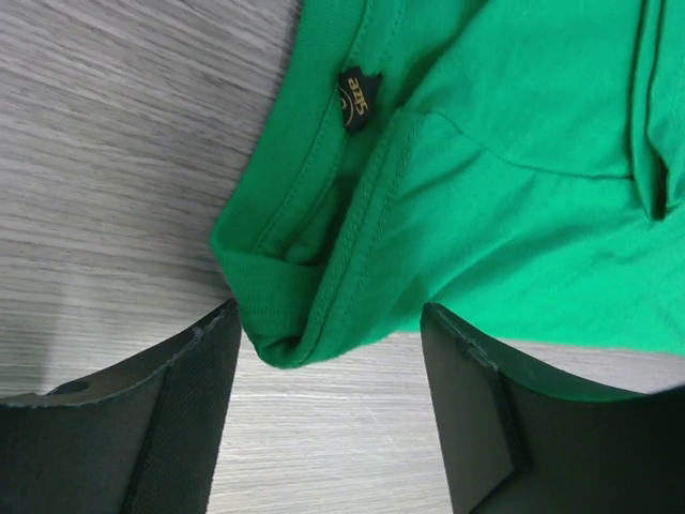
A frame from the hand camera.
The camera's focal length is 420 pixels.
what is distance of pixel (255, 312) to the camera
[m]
about 0.127 metres
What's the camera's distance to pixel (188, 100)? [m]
about 0.113 metres
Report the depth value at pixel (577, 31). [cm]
about 14.4 centimetres
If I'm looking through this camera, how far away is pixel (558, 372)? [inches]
about 3.4 inches
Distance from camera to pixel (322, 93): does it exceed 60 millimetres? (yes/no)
yes
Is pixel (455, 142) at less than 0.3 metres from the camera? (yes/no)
yes
